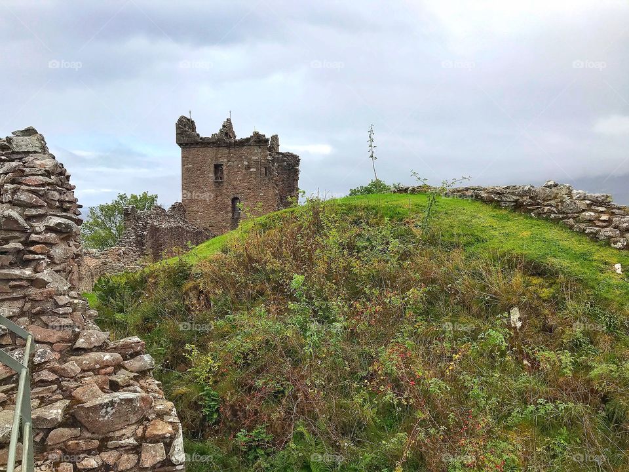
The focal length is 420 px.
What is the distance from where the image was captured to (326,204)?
1135cm

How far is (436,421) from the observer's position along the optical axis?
5.41 metres

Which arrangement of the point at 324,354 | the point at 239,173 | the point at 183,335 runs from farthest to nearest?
the point at 239,173 > the point at 183,335 > the point at 324,354

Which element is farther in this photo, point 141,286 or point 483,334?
point 141,286

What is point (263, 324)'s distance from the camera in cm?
702

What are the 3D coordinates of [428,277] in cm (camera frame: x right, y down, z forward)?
(218, 79, 803)

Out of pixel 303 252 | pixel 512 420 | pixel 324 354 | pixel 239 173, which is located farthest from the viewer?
pixel 239 173

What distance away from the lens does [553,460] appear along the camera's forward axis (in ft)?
15.8

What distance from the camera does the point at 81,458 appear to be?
3.93 m

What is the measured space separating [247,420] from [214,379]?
1.01 metres

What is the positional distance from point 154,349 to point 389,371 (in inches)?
165

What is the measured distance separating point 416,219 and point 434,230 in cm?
71

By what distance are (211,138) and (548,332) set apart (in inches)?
894

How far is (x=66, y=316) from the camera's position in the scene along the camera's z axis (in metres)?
5.15

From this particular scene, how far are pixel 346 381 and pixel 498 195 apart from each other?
24.3ft

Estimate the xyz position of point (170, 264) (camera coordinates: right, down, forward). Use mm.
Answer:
(-3516, 694, 10234)

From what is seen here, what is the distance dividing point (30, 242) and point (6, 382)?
1907mm

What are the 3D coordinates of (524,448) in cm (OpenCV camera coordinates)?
(247, 249, 495)

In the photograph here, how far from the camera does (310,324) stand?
7.07m

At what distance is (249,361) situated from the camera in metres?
6.76

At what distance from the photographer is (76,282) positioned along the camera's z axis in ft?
20.5

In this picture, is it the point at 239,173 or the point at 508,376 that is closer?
the point at 508,376
